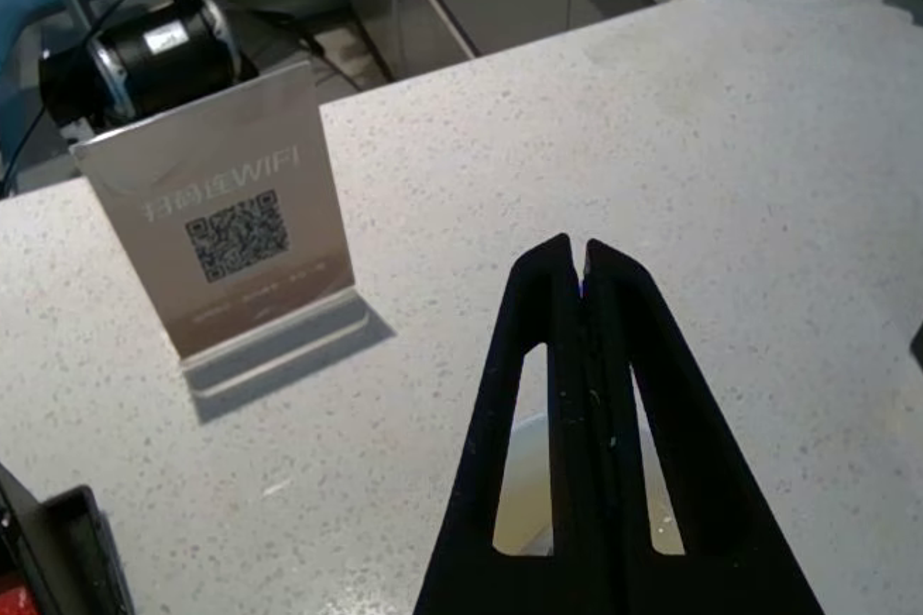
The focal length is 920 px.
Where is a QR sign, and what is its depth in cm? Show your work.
Position in the image: (237, 234)
Edge pixels: (197, 253), (282, 220)
Size in the image = sqrt((282 - 197)^2 + (253 - 220)^2) = 91 px
Physical size: about 4.3 cm
Depth = focal length * physical size / size in the image = 920 * 4.3 / 91 = 43.5 cm
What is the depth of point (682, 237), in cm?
54.7
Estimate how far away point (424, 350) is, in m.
0.500
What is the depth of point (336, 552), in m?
0.431
